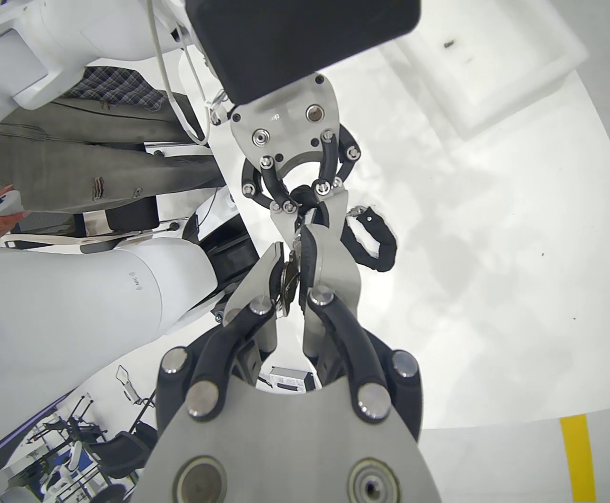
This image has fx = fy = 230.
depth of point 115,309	37.8 centimeters.
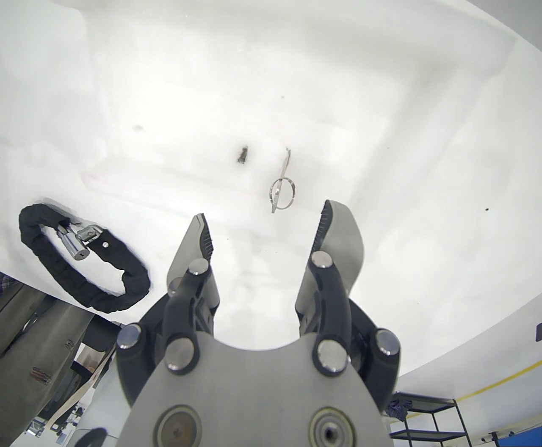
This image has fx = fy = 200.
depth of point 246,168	19.2 centimeters.
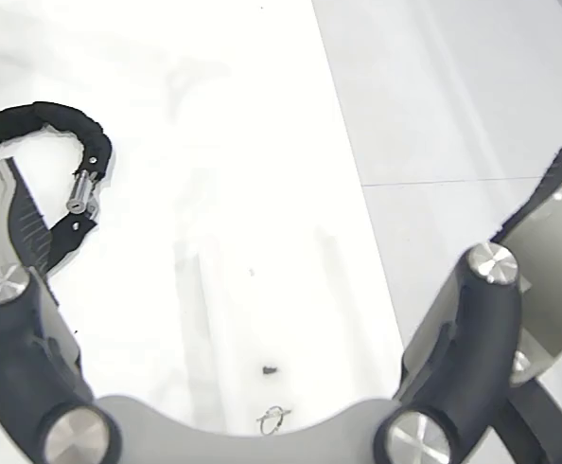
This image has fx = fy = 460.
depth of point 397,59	145.7 centimeters.
